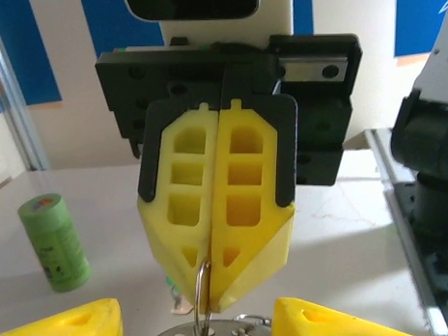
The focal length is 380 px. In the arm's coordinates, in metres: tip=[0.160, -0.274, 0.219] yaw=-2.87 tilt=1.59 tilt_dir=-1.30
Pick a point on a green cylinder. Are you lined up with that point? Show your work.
Green cylinder: at (44, 215)
Where the gripper would land if it went straight down: below the picture
Offset right in the picture ~ -0.181 m
Offset up in the picture ~ 0.277 m
Picture right, in the arm's axes = (cos(yaw), sin(yaw)) = (cos(-2.87), sin(-2.87)) = (-0.963, -0.268)
Picture up, in the arm's axes = (-sin(yaw), cos(yaw)) = (0.268, -0.963)
Move = offset right * picture right + offset up * picture up = -0.181 * (-0.963, -0.268) + 0.277 * (0.268, -0.963) = (0.249, -0.218) m
Target = tip + move = (0.160, -0.274) + (0.249, -0.218) = (0.409, -0.492) m
Distance to move = sqrt(0.249**2 + (-0.218)**2) = 0.331 m
Lined up (within 0.02 m)? 0.331 >= 0.02, so no
